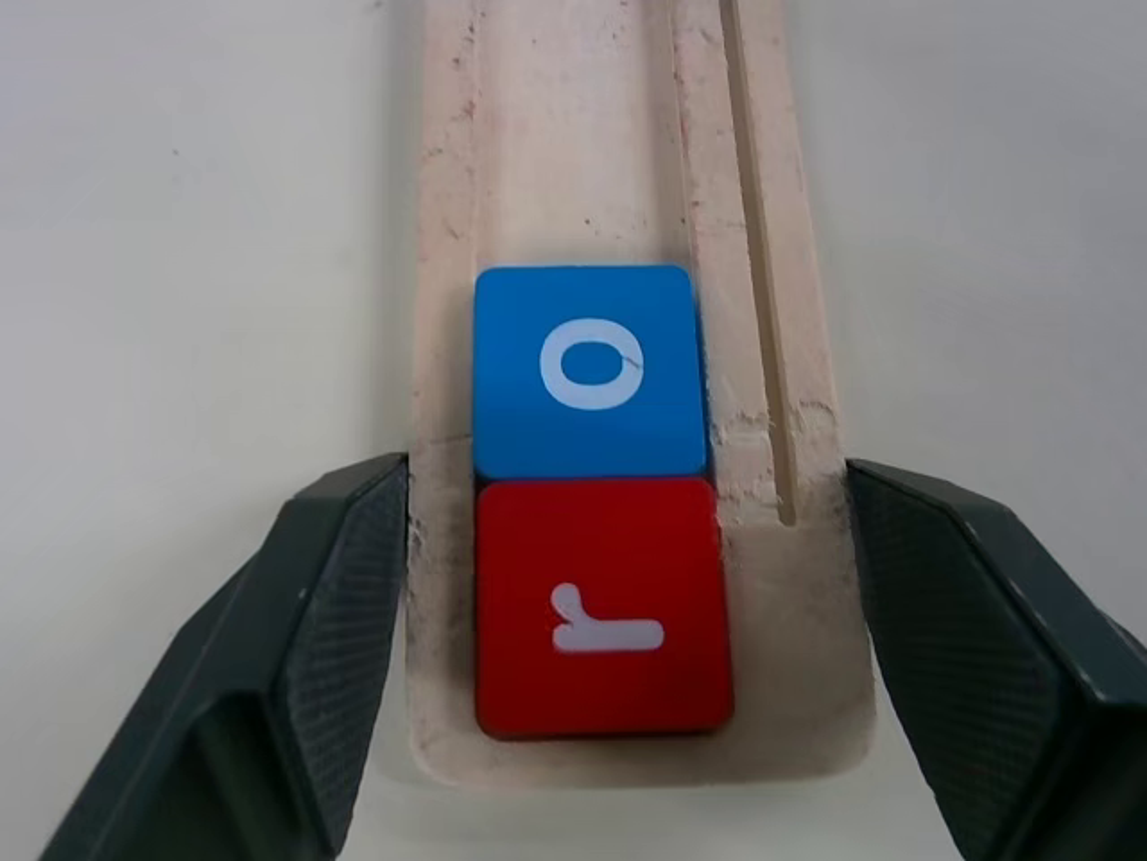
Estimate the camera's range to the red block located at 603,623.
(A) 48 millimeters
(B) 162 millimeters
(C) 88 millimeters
C
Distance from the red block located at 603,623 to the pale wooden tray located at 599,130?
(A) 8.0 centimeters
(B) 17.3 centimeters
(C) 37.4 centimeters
A
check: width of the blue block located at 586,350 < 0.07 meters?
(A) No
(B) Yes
B
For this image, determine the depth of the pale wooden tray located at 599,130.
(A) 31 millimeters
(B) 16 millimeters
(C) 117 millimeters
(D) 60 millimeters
C
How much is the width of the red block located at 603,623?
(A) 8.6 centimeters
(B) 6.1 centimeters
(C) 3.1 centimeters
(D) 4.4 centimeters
C
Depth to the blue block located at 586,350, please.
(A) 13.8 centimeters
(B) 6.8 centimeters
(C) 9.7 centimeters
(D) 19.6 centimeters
C
